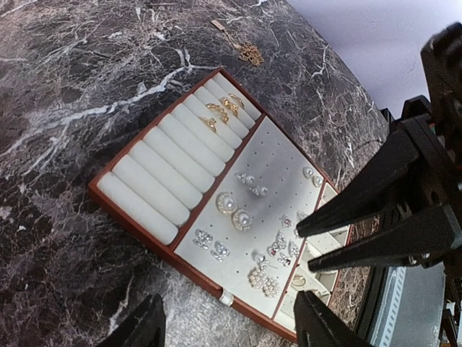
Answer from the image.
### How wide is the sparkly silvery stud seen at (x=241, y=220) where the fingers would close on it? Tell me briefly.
In reality, the sparkly silvery stud seen at (x=241, y=220) is 1.5 centimetres wide.

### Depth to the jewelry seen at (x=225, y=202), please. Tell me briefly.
Looking through the camera, the jewelry seen at (x=225, y=202) is about 16.4 centimetres away.

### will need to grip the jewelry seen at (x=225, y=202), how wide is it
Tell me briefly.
For the jewelry seen at (x=225, y=202), the width is 1.3 centimetres.

